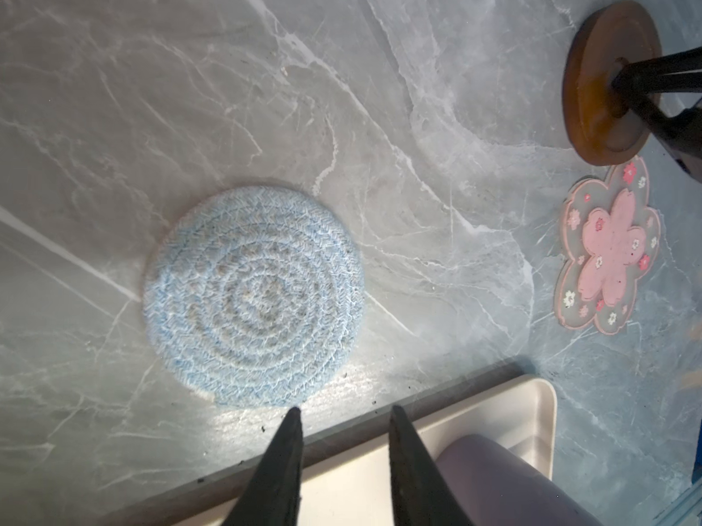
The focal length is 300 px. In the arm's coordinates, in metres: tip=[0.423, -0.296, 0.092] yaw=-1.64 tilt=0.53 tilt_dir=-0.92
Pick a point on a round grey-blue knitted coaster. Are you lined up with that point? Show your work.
Round grey-blue knitted coaster: pixel (254, 301)
Spot straight below the gripper: (289, 341)
Gap right in the image ≈ -0.017 m
Gap up in the image ≈ 0.022 m
Image right, in the arm's axes = (cos(yaw), sin(yaw)) = (cos(-1.64), sin(-1.64)) = (-0.069, -0.998)
Image up, in the arm's axes = (-sin(yaw), cos(yaw)) = (0.998, -0.069)
Move = gap right · image right + gap up · image up = -0.017 · (-0.069, -0.998) + 0.022 · (0.998, -0.069) = (0.023, 0.015) m
New position = tip + move = (0.423, -0.296) + (0.023, 0.015) = (0.446, -0.281) m
Distance to move = √(0.023² + 0.015²) = 0.027 m
Lined up (within 0.02 m)? 0.027 ≥ 0.02, so no
